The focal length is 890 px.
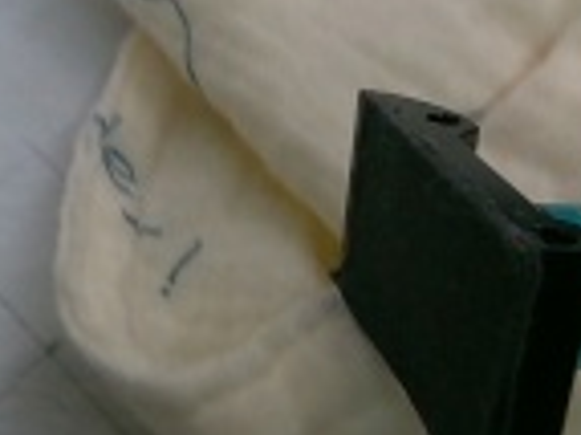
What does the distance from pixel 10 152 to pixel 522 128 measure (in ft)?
0.251

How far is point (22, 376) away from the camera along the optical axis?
114mm

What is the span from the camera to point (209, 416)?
10.1 centimetres

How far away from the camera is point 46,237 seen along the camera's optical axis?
0.114 m

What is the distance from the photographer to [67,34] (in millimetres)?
141

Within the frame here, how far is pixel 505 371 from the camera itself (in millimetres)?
76

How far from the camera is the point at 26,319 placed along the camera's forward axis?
0.383 ft

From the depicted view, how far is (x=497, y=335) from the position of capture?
77mm

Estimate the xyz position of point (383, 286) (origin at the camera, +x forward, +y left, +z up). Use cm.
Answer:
(9.4, -0.9, -0.7)

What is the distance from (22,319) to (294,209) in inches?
1.55

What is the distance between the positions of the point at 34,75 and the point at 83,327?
0.150 feet

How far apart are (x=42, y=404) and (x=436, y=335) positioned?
55 millimetres

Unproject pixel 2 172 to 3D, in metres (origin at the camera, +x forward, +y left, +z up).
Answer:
(0.126, 0.042, 0.006)

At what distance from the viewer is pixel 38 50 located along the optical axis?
5.45 inches

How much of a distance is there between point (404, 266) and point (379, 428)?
2.0 centimetres

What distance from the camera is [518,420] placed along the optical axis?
7.6 centimetres

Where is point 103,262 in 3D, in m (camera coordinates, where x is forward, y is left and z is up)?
(0.105, 0.022, -0.006)
